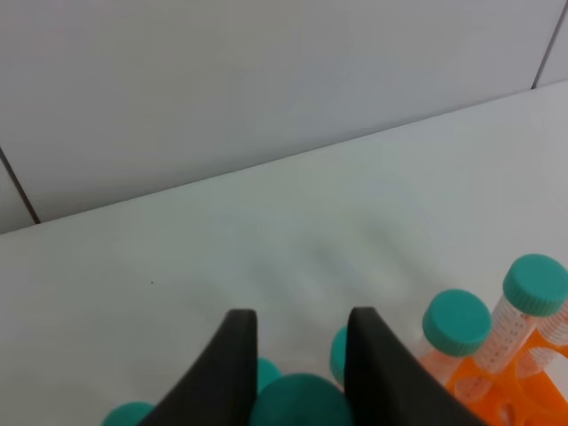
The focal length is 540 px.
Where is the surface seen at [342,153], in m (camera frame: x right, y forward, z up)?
(0.039, 0.388, 0.046)

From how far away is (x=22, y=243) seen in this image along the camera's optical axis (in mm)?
331

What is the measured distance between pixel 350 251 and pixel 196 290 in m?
0.096

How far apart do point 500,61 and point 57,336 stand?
36.9 cm

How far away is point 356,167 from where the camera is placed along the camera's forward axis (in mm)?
379

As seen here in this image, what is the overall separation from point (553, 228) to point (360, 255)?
0.416ft

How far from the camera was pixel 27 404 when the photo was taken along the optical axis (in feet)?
0.874

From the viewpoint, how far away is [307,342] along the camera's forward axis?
0.293 m

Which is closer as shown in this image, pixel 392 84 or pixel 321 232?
pixel 321 232

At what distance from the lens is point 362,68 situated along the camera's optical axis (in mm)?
373

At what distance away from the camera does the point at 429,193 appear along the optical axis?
1.197 ft

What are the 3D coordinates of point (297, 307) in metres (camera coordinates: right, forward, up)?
(0.005, 0.306, -0.052)

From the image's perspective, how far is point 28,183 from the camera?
33.0cm

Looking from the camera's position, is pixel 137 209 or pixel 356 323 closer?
pixel 356 323

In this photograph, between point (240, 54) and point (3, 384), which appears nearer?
point (3, 384)

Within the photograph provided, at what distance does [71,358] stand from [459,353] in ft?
0.662

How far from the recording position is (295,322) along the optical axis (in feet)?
0.986

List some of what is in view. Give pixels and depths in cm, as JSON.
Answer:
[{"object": "test tube", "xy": [297, 401], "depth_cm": 10.0}]
